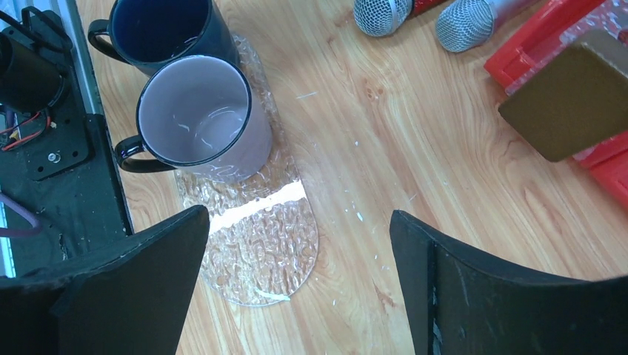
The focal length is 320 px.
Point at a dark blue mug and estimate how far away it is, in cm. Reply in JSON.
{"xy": [160, 31], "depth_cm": 29.8}
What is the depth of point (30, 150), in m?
0.335
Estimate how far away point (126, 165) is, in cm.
25.4
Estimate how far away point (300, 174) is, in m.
0.307
